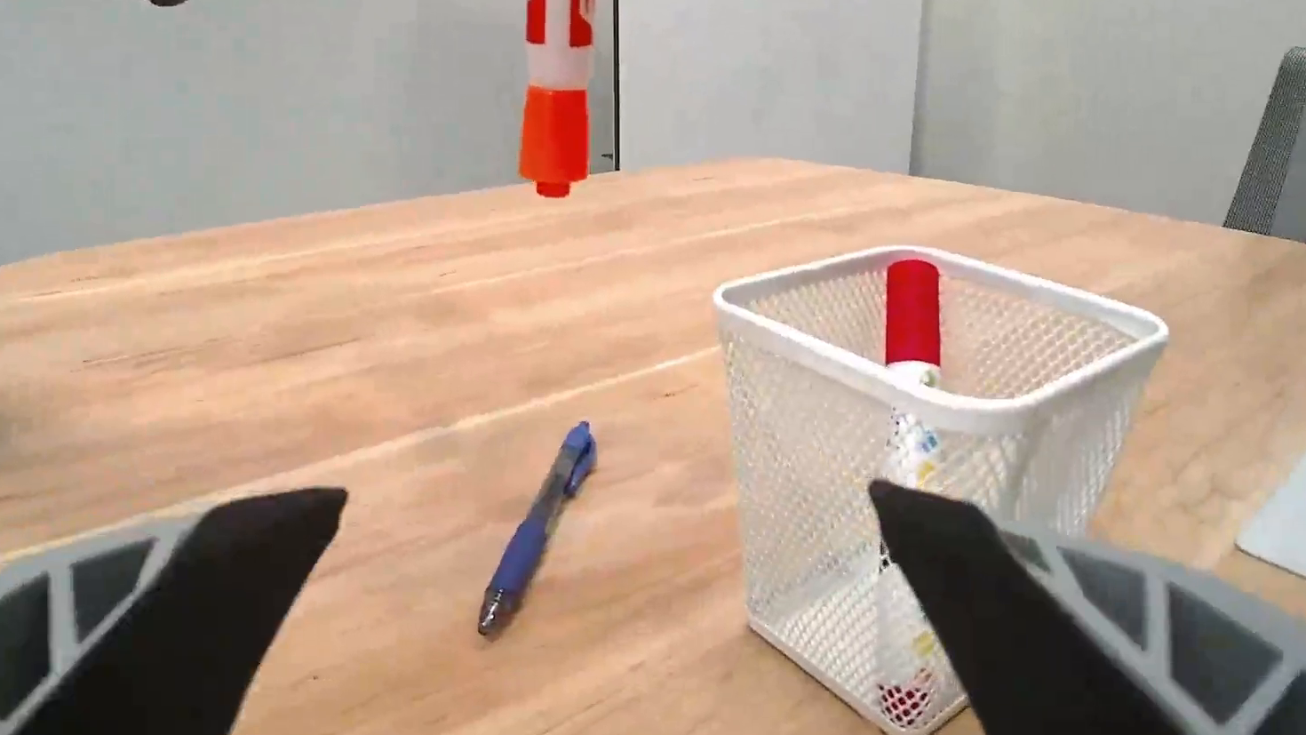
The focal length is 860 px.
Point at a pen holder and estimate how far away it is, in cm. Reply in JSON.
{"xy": [793, 400], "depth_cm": 22.0}
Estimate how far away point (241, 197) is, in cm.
195.8
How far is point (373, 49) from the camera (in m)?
2.048
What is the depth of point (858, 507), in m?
0.210
